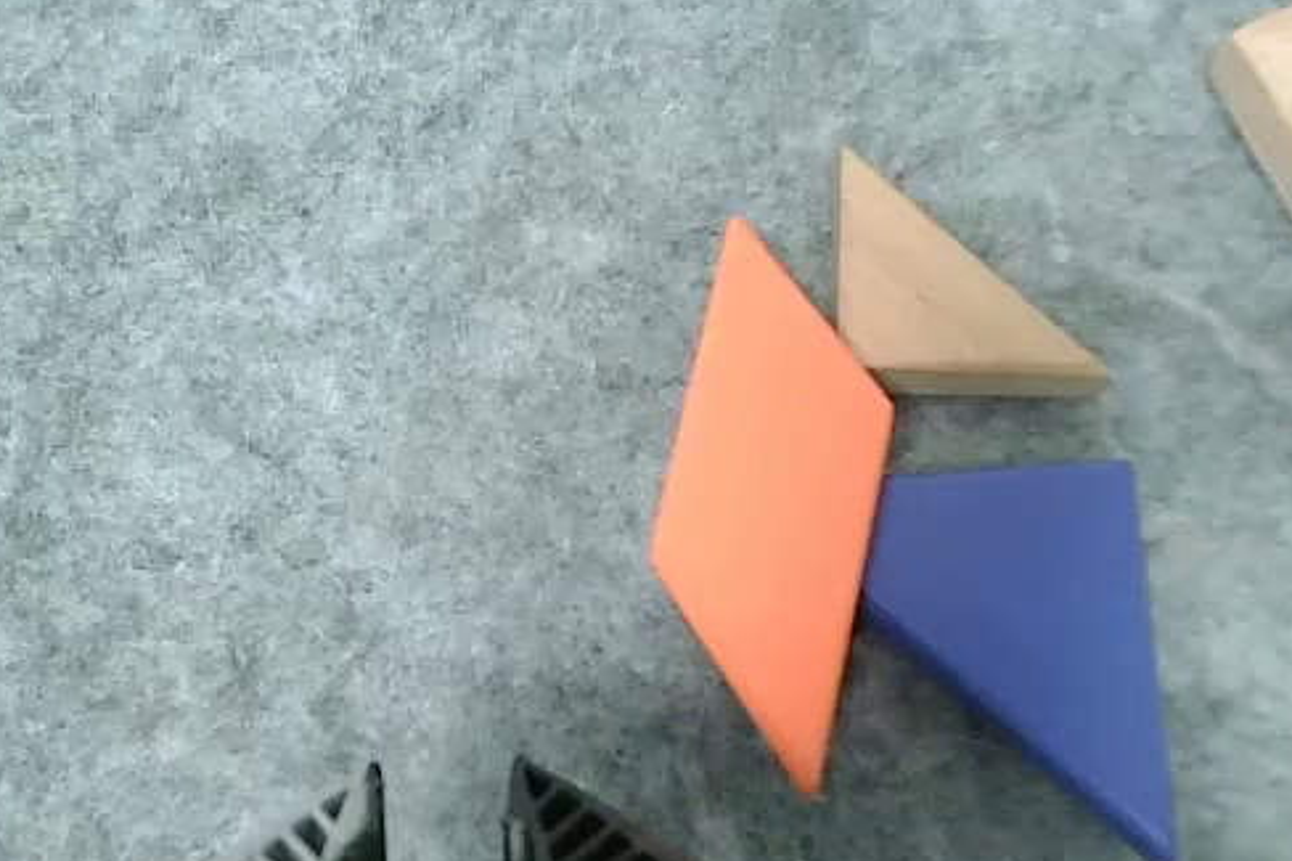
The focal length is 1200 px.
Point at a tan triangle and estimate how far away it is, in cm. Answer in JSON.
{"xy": [938, 311], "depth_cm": 14.8}
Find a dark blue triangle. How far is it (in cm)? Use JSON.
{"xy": [1033, 615], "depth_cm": 13.9}
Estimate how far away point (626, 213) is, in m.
0.17
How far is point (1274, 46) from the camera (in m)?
0.14
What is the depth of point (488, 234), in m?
0.17
